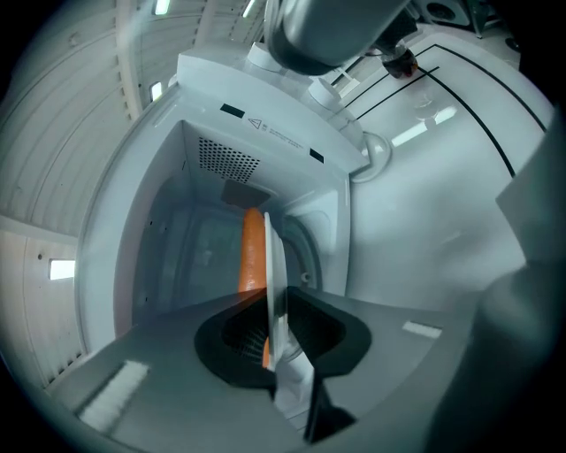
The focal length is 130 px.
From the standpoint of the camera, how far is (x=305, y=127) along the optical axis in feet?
0.406

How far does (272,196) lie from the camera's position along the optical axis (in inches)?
7.81

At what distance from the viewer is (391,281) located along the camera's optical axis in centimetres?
11.6

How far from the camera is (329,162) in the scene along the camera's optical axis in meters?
0.159

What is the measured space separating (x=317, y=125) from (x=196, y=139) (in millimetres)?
119

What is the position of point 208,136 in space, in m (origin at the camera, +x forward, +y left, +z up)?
(0.096, 0.066, 0.078)

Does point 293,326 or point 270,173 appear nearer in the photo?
point 293,326

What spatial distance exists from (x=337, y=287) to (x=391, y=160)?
0.590 ft

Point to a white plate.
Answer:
(275, 266)

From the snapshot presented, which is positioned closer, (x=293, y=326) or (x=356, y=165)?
(x=293, y=326)

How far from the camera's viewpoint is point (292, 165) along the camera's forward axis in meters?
0.134

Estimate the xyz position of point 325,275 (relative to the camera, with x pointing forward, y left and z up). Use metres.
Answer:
(0.141, -0.048, -0.056)

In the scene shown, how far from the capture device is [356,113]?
20.6 cm

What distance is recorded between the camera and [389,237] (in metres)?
0.131

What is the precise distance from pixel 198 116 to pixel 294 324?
19.0 cm

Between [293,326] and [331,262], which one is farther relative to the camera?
[331,262]

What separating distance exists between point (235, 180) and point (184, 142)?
76mm

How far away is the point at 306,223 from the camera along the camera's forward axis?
19.3cm

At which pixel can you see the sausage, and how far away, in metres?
(254, 252), 0.120 metres
